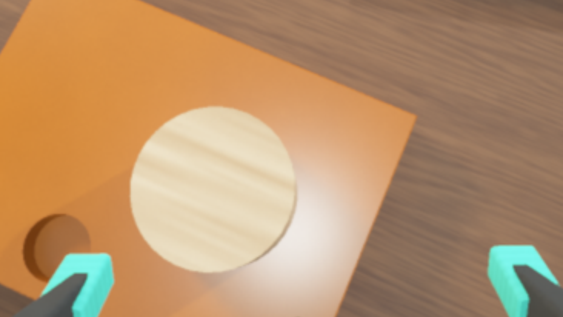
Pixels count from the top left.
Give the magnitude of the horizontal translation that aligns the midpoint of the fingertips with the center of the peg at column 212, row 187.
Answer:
3 centimetres
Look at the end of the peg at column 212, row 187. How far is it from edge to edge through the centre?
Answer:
5 centimetres
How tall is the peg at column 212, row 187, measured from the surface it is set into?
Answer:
2 centimetres
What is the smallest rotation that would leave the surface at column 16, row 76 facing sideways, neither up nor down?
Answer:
90°
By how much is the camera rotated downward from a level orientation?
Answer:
81°
